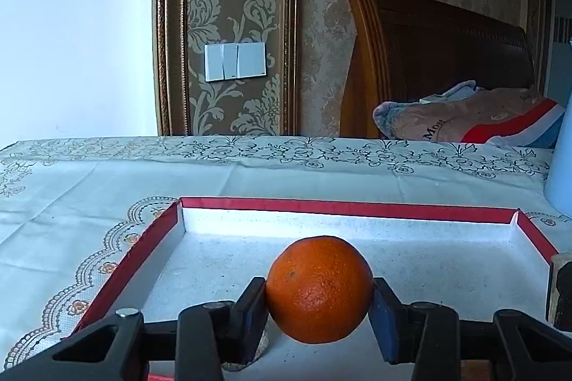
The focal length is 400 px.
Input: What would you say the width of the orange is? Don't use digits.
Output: four centimetres
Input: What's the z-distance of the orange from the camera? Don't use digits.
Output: thirteen centimetres
